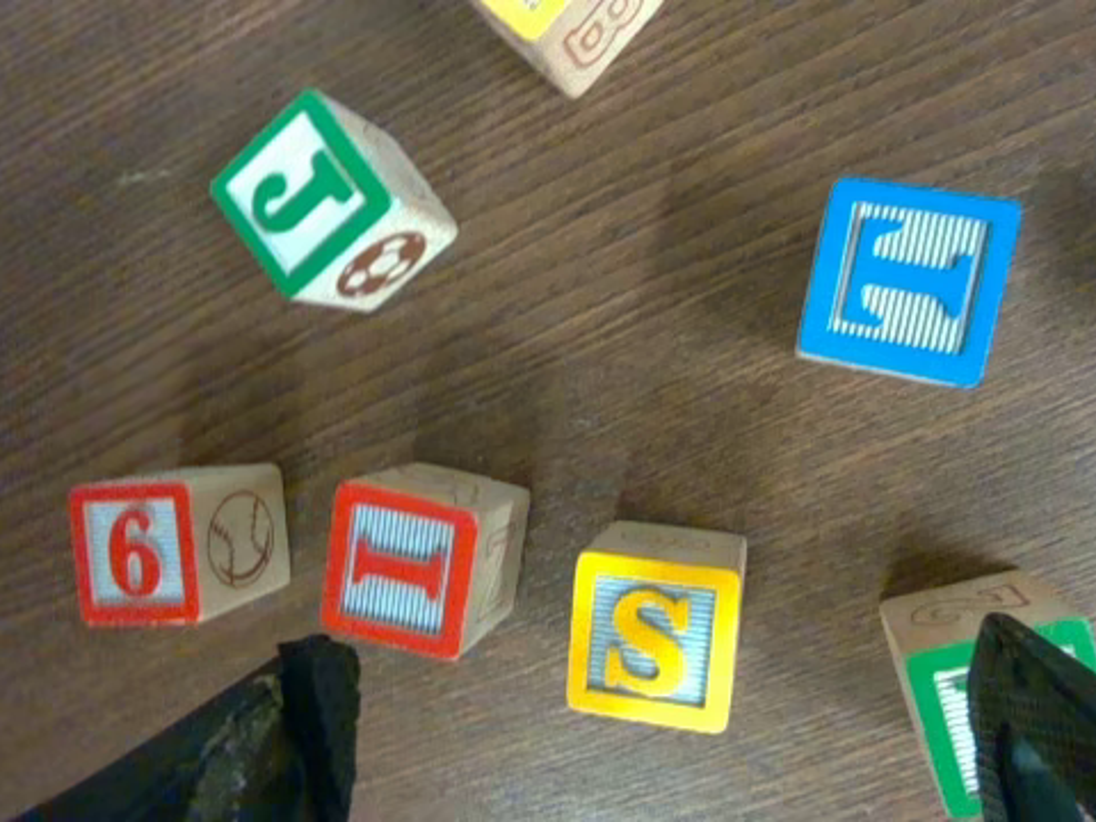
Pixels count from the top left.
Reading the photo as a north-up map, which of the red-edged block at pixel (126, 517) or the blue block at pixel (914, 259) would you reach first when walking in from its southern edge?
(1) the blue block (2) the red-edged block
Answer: (2)
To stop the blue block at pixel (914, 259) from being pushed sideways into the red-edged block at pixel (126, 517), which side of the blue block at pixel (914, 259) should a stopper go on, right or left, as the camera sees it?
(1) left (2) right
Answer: (1)
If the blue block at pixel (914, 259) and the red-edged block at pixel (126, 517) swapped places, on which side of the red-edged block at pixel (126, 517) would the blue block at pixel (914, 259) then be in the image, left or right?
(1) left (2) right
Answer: (1)
